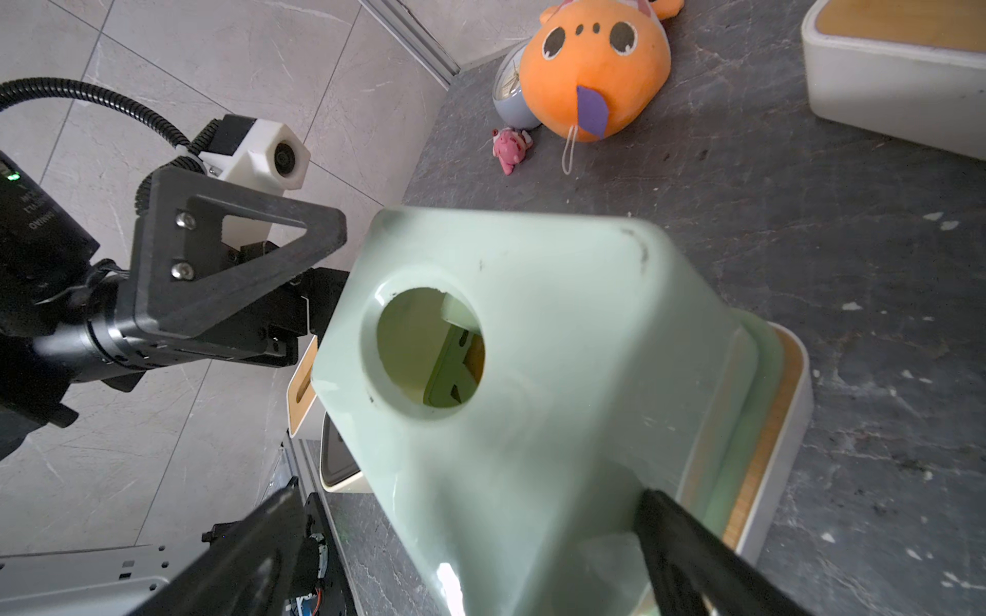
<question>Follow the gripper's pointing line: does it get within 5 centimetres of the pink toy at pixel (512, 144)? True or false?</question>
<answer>false</answer>
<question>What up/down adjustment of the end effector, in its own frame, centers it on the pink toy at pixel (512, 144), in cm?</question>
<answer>up: 6.8 centimetres</answer>
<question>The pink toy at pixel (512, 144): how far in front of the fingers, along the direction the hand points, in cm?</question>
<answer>38.7 centimetres</answer>
